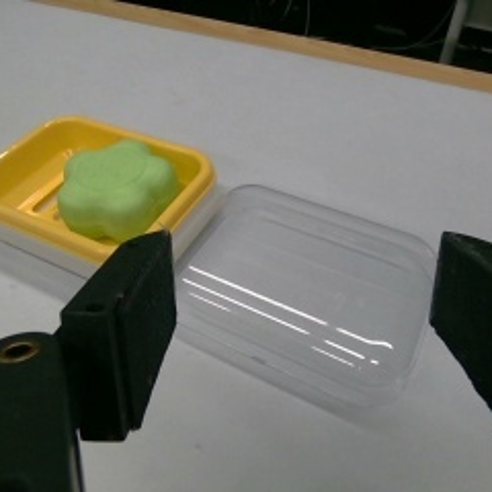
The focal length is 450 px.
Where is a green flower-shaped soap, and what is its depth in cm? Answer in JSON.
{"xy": [119, 189], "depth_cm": 23.1}
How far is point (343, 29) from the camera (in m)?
1.813
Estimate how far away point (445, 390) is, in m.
0.203
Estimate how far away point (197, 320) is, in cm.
23.0
